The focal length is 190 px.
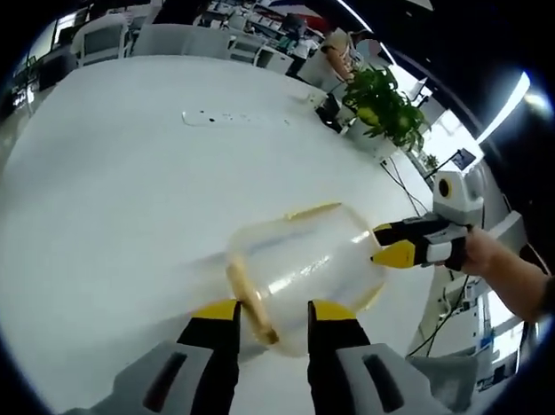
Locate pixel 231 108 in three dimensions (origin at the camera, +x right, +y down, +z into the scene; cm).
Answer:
(-10.3, -22.5, 37.5)

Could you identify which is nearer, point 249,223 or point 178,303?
point 178,303

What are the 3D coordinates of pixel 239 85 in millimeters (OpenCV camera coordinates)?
(-117, -383, 489)

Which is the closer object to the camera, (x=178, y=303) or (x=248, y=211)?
(x=178, y=303)

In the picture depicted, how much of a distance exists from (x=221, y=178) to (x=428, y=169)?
4374mm

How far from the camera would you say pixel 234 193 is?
0.244 m

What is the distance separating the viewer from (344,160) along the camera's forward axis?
0.484 m

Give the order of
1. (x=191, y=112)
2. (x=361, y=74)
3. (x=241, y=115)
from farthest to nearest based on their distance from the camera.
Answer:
(x=361, y=74), (x=241, y=115), (x=191, y=112)

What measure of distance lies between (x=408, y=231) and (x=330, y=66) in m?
1.542

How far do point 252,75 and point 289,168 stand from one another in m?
0.557

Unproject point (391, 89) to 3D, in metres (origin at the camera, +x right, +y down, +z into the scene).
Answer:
(0.397, -0.419, 0.469)

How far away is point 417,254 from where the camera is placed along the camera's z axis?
0.509 feet

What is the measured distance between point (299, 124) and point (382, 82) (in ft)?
1.213

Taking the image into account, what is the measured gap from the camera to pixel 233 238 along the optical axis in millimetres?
207

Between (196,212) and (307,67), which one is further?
(307,67)

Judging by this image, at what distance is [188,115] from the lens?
0.296 metres

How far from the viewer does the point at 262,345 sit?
150 millimetres

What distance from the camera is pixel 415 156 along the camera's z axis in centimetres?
278.6

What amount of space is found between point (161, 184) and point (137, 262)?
0.331 feet

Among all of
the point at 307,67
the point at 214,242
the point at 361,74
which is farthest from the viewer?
the point at 307,67

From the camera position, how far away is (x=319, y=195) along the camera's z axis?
33.2 centimetres

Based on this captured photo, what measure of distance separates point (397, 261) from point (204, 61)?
2.814ft

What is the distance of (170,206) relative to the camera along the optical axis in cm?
19.0
